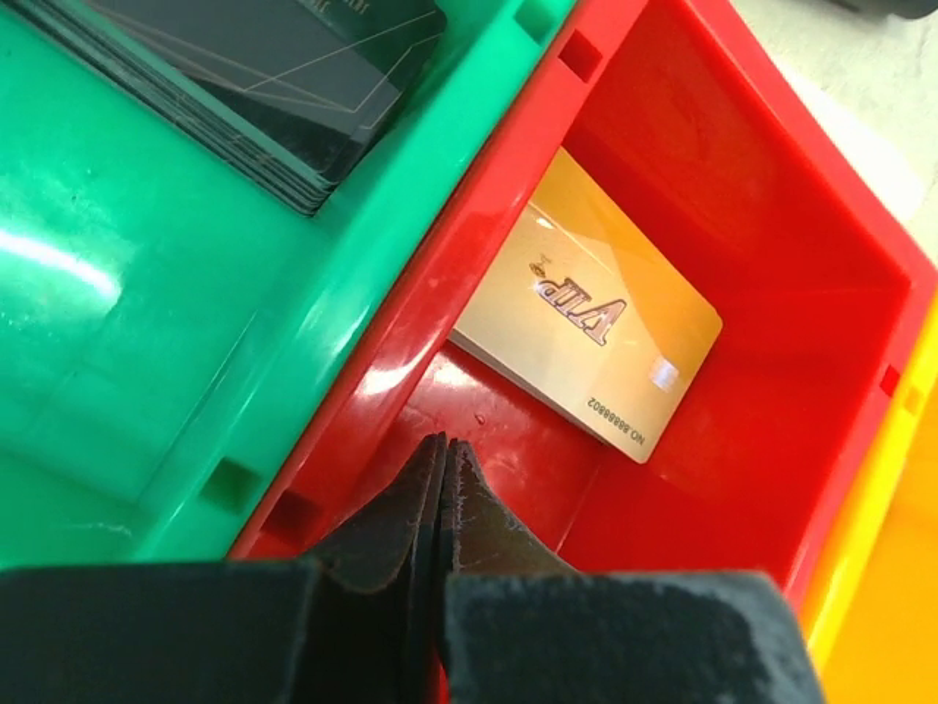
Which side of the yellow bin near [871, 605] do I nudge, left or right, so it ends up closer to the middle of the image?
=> Right.
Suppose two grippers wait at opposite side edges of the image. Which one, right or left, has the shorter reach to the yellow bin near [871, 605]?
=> Right.
